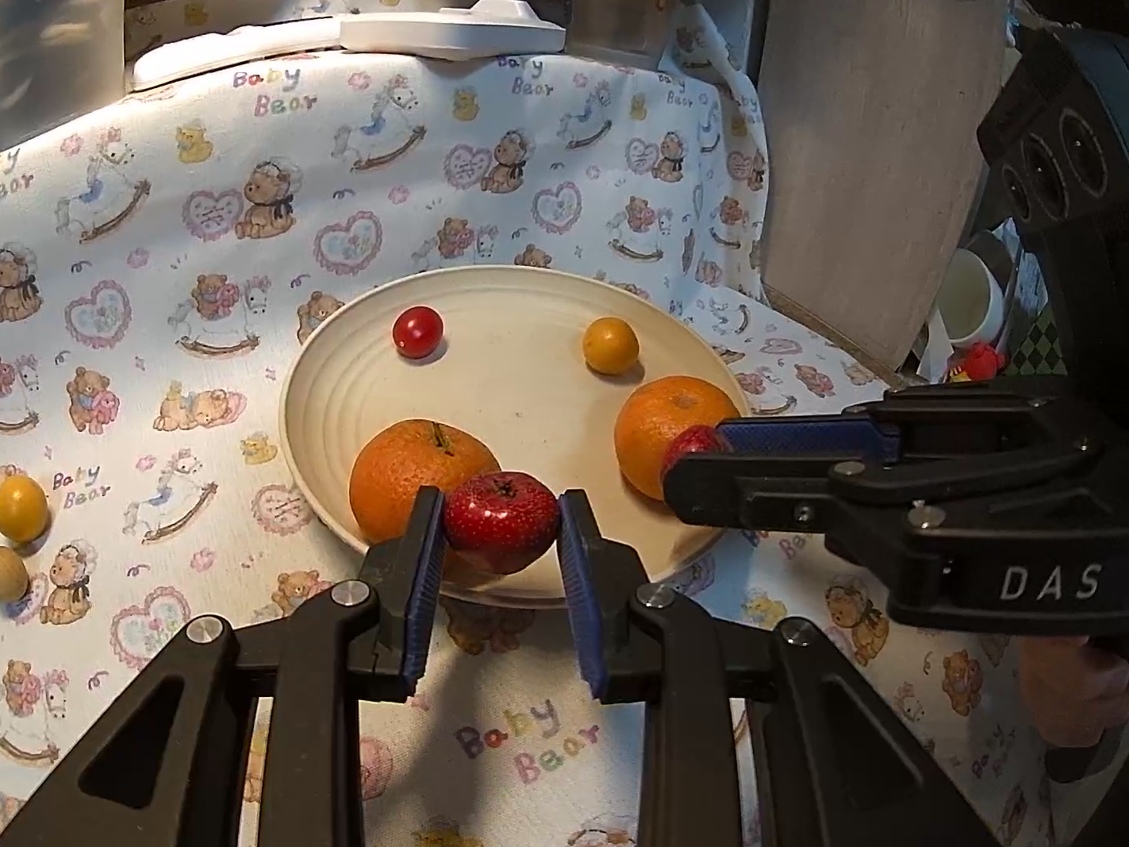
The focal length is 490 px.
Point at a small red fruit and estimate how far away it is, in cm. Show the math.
Pixel: (498, 521)
Endpoints: (454, 490), (549, 545)
Apparent size = sqrt((549 - 454)^2 + (545 - 490)^2) = 110 px
Actual size ≈ 2.5 cm
Distance = focal length * actual size / apparent size = 490 * 2.5 / 110 = 11.1 cm
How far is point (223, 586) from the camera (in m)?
0.139
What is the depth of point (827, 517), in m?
0.079
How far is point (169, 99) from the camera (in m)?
0.142
